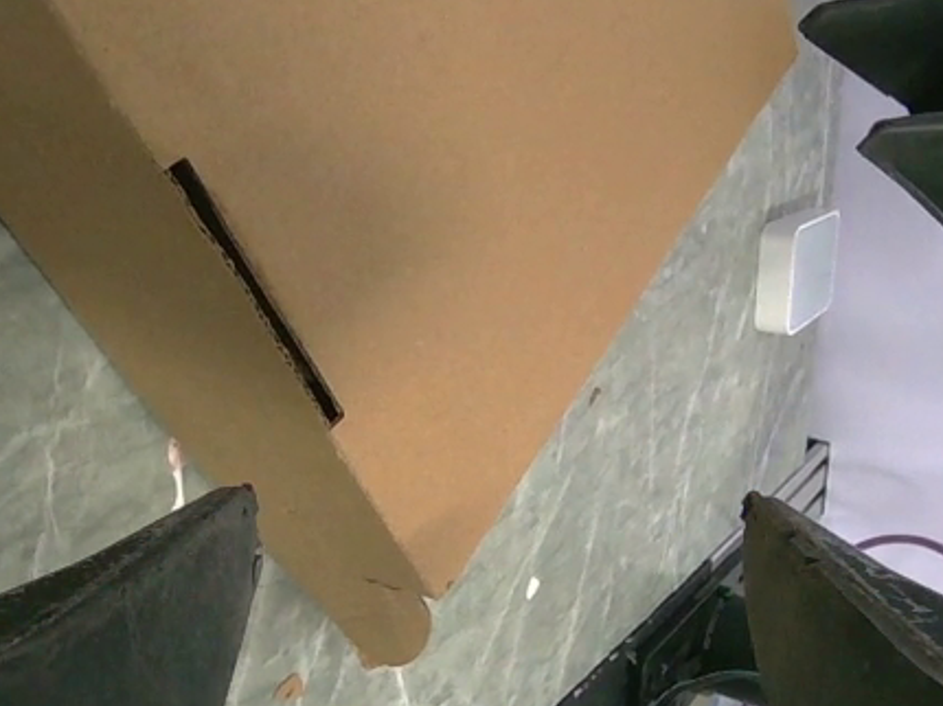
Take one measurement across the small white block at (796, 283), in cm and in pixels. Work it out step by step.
Physical size ≈ 7.7 cm
Edge pixels: (793, 335), (801, 212)
Size in pixels = √((801 − 793)² + (335 − 212)²) = 123 px
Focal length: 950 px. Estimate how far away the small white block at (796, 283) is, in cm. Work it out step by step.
Depth = focal length × physical size ÷ size in pixels = 950 × 7.7 ÷ 123 = 59.5 cm
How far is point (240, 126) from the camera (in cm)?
15.7
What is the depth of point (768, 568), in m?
0.130
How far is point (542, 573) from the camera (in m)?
0.415
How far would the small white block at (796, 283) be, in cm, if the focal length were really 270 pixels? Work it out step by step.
Depth = focal length × physical size ÷ size in pixels = 270 × 7.7 ÷ 123 = 16.9 cm
